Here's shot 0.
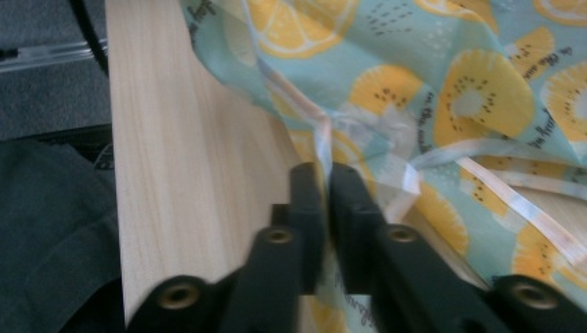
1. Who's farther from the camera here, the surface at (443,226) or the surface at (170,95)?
surface at (170,95)
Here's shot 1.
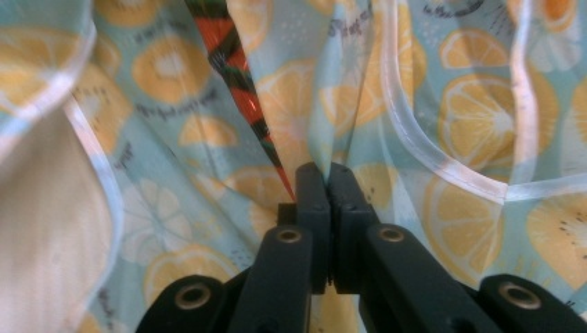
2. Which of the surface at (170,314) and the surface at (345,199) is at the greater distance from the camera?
surface at (345,199)
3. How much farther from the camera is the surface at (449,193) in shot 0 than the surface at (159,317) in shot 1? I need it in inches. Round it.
3
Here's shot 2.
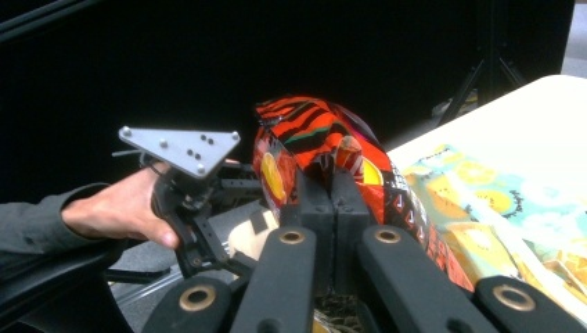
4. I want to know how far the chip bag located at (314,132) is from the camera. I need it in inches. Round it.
5
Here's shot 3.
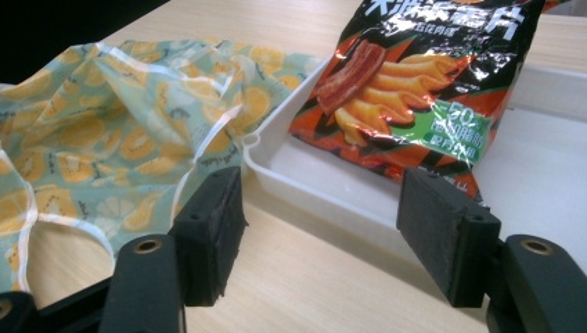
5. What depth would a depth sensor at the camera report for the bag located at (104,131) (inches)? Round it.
14
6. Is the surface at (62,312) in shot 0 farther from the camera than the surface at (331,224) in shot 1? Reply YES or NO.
YES
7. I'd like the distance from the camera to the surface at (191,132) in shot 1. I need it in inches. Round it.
7
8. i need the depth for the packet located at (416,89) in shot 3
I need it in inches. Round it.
8
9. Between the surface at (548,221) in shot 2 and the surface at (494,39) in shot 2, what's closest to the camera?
surface at (548,221) in shot 2
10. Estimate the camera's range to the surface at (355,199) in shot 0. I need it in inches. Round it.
3
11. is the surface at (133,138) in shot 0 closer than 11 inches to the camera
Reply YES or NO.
YES
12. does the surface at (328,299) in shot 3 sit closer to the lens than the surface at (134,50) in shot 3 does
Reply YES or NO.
YES
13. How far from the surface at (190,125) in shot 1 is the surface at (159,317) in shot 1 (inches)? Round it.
6
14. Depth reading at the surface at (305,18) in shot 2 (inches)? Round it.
41
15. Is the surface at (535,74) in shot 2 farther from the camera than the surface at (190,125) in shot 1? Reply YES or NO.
YES
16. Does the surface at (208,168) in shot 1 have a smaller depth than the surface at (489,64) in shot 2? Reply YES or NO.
YES
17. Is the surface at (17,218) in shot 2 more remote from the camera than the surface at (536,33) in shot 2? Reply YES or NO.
NO
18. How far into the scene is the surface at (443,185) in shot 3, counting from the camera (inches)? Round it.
3
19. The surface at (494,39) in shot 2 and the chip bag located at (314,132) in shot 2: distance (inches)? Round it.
54
